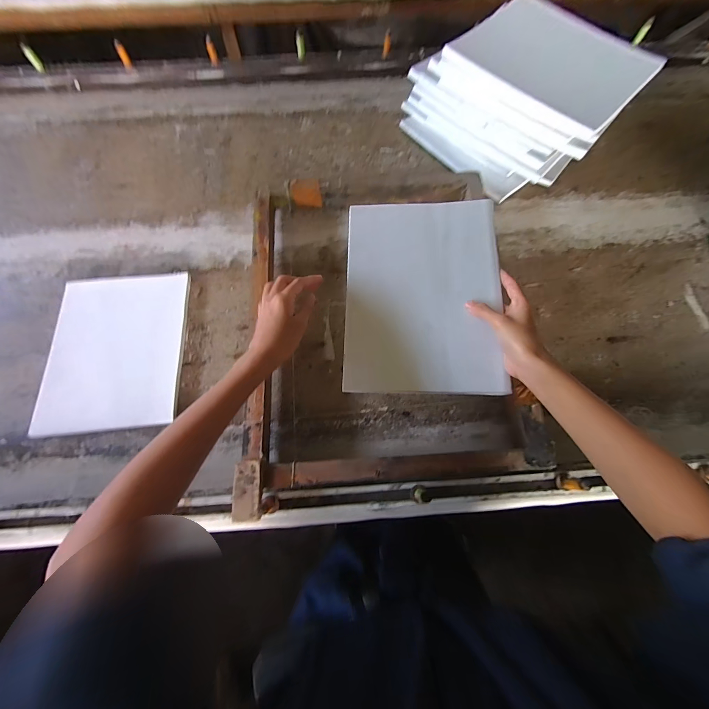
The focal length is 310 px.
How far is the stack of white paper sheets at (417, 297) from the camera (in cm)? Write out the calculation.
Edge pixels: (426, 203), (427, 394)
Real span ≈ 26.0 cm
Span in the image = sqrt((427 - 426)^2 + (394 - 203)^2) = 191 px
Depth = focal length * real span / span in the image = 310 * 26.0 / 191 = 42.2 cm
